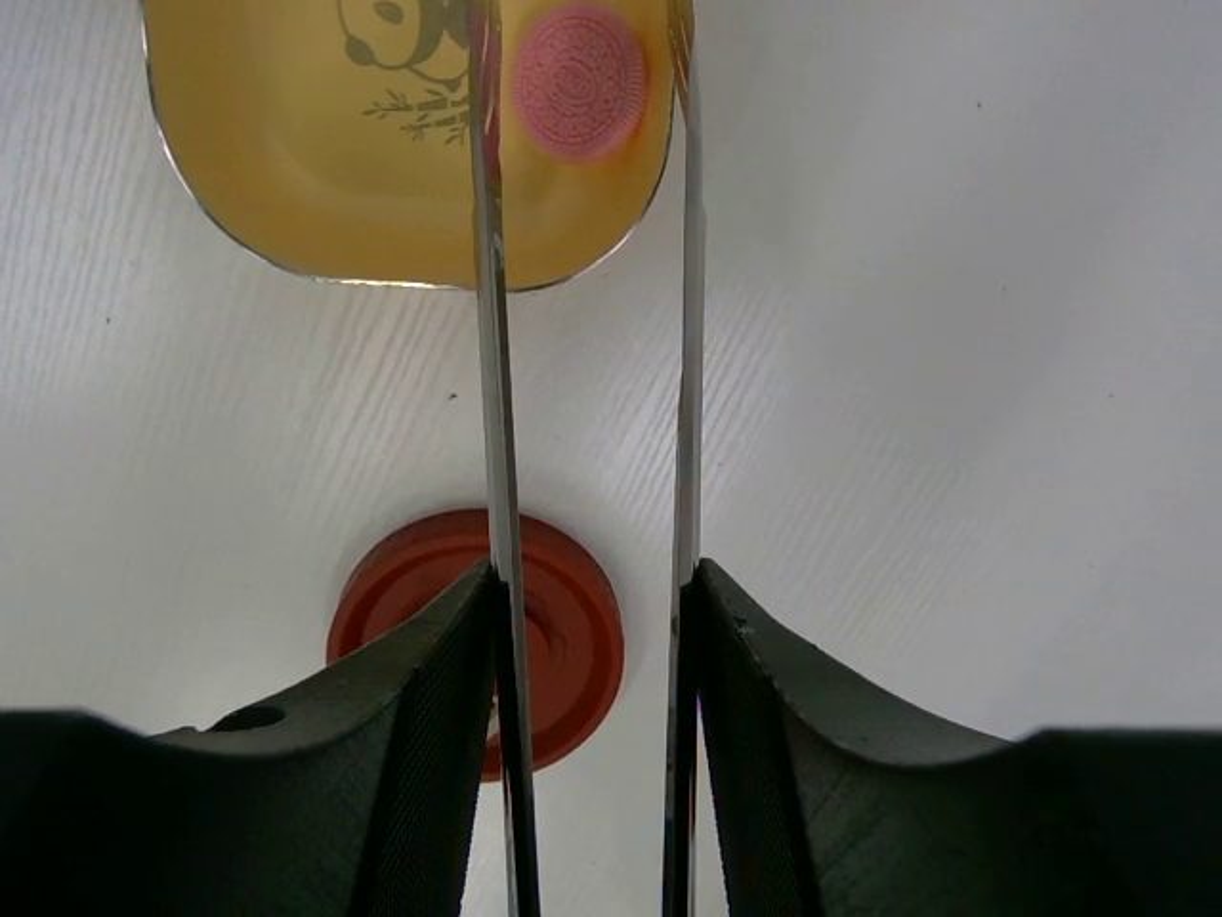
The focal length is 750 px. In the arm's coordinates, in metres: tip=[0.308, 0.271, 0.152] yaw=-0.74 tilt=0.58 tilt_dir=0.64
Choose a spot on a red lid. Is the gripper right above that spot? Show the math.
Red lid: at (575, 635)
Going straight down, the gripper lands at: (551, 409)
Error right in the image ≈ 0.008 m
Error up in the image ≈ -0.089 m
Image right, in the arm's axes = (cos(yaw), sin(yaw)) = (cos(-0.74), sin(-0.74)) = (0.738, -0.674)
Image up, in the arm's axes = (-sin(yaw), cos(yaw)) = (0.674, 0.738)
Move = error right * image right + error up * image up = 0.008 * (0.738, -0.674) + (-0.089) * (0.674, 0.738) = (-0.054, -0.071) m
New position = tip + move = (0.308, 0.271) + (-0.054, -0.071) = (0.254, 0.200) m
Distance to move = sqrt((-0.054)^2 + (-0.071)^2) = 0.089 m
Lined up (within 0.02 m)? 0.089 >= 0.02, so no
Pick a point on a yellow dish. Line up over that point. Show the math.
Yellow dish: at (312, 115)
Going straight down, the gripper lands at: (551, 409)
Error right in the image ≈ -0.074 m
Error up in the image ≈ 0.099 m
Image right, in the arm's axes = (cos(yaw), sin(yaw)) = (cos(-0.74), sin(-0.74)) = (0.738, -0.674)
Image up, in the arm's axes = (-sin(yaw), cos(yaw)) = (0.674, 0.738)
Move = error right * image right + error up * image up = -0.074 * (0.738, -0.674) + 0.099 * (0.674, 0.738) = (0.012, 0.123) m
New position = tip + move = (0.308, 0.271) + (0.012, 0.123) = (0.320, 0.394) m
Distance to move = sqrt(0.012^2 + 0.123^2) = 0.124 m
Lined up before moving (within 0.02 m)? 0.124 >= 0.02, so no
